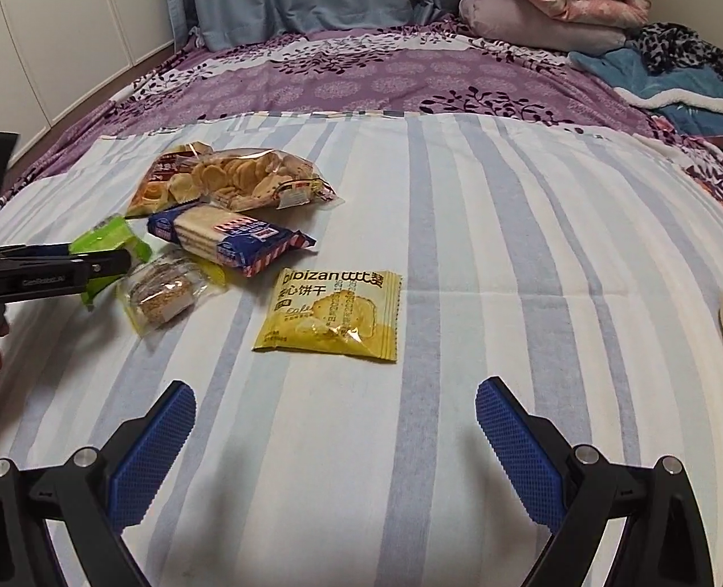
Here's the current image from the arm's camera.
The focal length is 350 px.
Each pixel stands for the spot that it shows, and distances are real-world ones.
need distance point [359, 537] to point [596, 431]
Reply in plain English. Measured in 3D, the distance from point [359, 537] to point [596, 431] is 0.116 m.
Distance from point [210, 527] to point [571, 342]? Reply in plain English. Point [571, 342] and point [210, 527] are 0.195 m apart.
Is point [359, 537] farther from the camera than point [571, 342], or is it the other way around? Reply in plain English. When point [359, 537] and point [571, 342] are compared by camera distance, the farther is point [571, 342].
